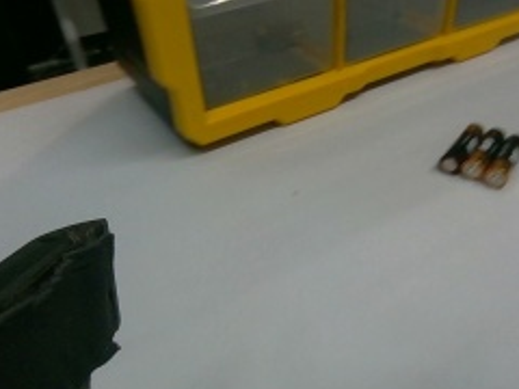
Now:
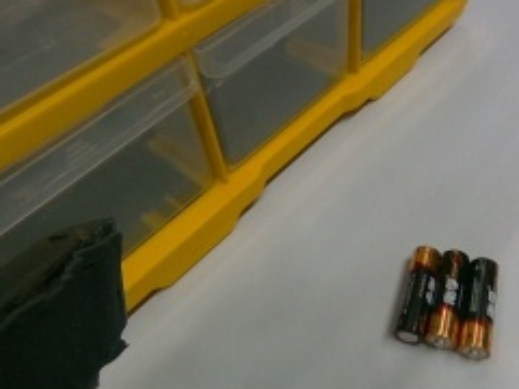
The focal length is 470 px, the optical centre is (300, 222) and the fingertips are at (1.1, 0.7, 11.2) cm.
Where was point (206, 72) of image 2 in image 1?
out of view
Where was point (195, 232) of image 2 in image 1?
[310, 91]
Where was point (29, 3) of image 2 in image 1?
out of view
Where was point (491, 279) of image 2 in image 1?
[518, 146]
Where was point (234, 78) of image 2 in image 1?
out of view
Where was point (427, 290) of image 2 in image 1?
[468, 142]
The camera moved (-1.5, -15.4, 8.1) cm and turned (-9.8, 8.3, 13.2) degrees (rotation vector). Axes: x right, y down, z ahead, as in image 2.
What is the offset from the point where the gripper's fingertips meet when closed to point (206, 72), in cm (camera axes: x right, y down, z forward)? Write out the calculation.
Same point in image 1: out of view, so can't triangulate
Estimated depth ≈ 20.0 cm
Right of the camera = (x − centre x) × depth / focal length = (206 − 300) × 20.0 / 470 = -4.0 cm
Down from the camera = (y − centre y) × depth / focal length = (72 − 222) × 20.0 / 470 = -6.4 cm
From the fingertips = (right, down, depth) − fingertips = (-4.0, -6.4, 20.0) − (1.1, 0.7, 11.2) = (-5.1, -7.1, 8.8) cm
If I closed now, would that point be between the fingertips? no
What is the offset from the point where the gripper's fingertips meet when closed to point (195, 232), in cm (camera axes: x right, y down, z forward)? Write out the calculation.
Same point in image 1: (310, 91)
Lens distortion: small
With the camera's turn undone = (310, 91) rotated by (9.8, -8.3, -13.2) degrees = (198, 7)
Parallax in y = 7 − 232 = -225 px
Pixels from centre = 7 − 222 = -215 px
Depth = (focal length × move down − pixels from centre × move ahead) / parallax = (470 × (-15.4) − (-215) × 8.1) / (-225) = (-7238 − (-1741.5)) / (-225) = -5496.5 / (-225) = 24.4 cm
Right of the camera = (x − centre x) × depth / focal length = (195 − 300) × 24.4 / 470 = -5.5 cm
Down from the camera = (y − centre y) × depth / focal length = (232 − 222) × 24.4 / 470 = 0.5 cm
From the fingertips = (right, down, depth) − fingertips = (-5.5, 0.5, 24.4) − (1.1, 0.7, 11.2) = (-6.6, -0.2, 13.2) cm
If I closed now, would that point be between the fingertips? no
